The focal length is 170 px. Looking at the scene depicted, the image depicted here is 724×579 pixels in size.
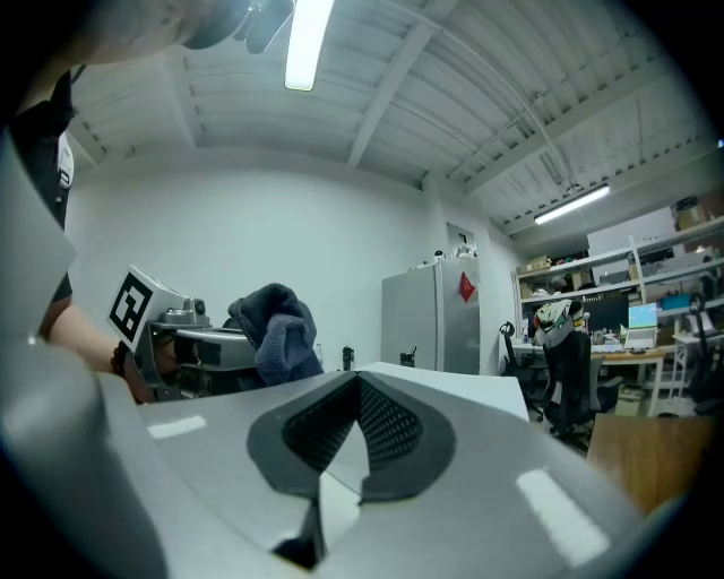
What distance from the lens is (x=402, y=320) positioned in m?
1.108

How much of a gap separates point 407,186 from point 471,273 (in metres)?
1.324

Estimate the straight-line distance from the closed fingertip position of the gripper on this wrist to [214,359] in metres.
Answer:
0.118

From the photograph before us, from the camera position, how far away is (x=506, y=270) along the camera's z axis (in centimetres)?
230.4

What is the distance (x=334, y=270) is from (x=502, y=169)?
2.124m

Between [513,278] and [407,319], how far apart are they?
2.642 metres

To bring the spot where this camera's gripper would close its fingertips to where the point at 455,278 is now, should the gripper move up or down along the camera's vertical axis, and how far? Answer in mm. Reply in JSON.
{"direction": "up", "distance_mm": 103}

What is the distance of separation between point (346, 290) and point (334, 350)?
0.472m

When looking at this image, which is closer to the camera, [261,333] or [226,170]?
[261,333]

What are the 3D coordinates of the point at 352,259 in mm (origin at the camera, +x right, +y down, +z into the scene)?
(-70, -229, 1399)

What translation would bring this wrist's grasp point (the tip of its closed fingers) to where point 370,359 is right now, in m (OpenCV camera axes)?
(0.085, 0.530, 1.207)

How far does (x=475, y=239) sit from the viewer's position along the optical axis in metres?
1.736

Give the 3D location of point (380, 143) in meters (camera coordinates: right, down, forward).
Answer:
(0.205, -1.485, 1.441)

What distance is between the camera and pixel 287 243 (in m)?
1.235

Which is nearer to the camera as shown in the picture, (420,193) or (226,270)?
(226,270)

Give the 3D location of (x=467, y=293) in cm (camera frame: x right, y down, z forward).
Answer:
(67.5, 4.0, 97.2)

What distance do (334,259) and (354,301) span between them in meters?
0.373

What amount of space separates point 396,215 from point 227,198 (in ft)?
5.117

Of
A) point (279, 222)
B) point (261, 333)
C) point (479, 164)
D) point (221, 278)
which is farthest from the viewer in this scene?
point (479, 164)

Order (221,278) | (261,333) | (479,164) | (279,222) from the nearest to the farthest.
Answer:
1. (261,333)
2. (221,278)
3. (279,222)
4. (479,164)

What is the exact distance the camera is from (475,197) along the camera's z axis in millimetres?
1962

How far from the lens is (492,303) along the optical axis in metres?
1.682

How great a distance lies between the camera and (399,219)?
1647mm

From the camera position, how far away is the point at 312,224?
52.25 inches

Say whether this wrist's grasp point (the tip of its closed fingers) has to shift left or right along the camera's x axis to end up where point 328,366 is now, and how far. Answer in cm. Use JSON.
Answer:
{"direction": "left", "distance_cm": 23.4}

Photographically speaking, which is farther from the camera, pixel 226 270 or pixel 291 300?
pixel 226 270

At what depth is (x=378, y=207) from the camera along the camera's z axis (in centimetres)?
158.1
